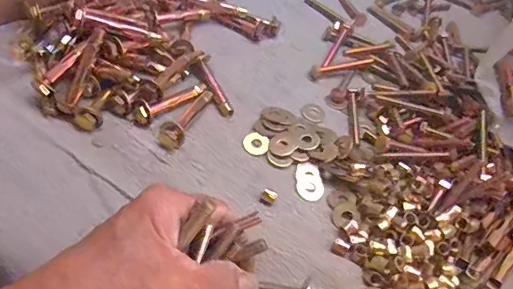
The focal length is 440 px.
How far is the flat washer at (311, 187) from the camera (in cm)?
33.3
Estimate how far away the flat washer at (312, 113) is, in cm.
38.6
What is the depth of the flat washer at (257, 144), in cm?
35.1
